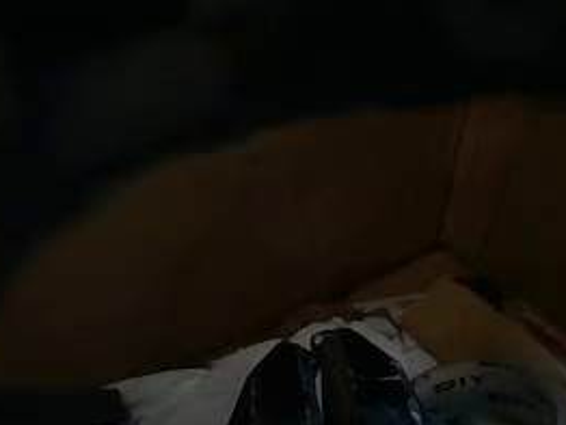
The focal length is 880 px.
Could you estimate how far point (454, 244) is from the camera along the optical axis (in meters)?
0.618

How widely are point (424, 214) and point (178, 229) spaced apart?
0.211 metres

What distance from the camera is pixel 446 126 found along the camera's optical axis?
55.4 centimetres

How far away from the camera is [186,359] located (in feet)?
1.674

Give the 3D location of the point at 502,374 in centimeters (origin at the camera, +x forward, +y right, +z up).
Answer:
(40.2, 10.0, -7.4)

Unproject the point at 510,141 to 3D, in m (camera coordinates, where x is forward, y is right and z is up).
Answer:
(0.541, 0.138, 0.043)

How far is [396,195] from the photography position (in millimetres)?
561

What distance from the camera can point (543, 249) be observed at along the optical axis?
1.833 feet

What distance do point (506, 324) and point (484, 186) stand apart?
0.124m

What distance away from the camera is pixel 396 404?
8.3 cm

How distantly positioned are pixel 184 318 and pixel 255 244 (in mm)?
57

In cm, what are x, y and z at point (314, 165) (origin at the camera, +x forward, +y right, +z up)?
(49.1, 1.7, 2.6)

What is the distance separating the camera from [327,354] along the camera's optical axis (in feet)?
0.309

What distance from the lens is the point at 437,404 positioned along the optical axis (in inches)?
15.85

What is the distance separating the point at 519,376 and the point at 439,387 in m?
0.036

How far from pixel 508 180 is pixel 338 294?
5.12 inches

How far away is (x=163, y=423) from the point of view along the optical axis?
383 mm
